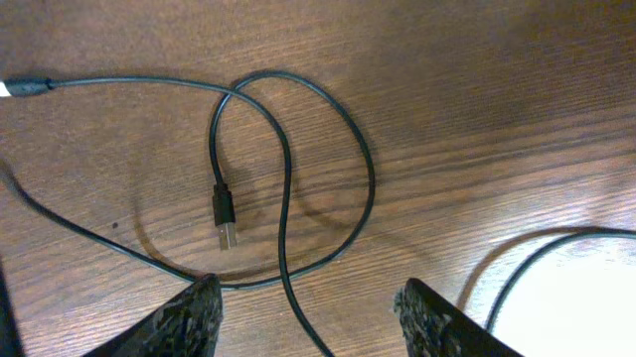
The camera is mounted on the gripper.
Prompt: Is the closest approach of the TCP's axis to the plug located at (222, 198) within 22 mm? (Y/N)
Response: N

Prompt: Looking at this photo, what's the depth of the plug located at (222, 198)?
Response: 171 mm

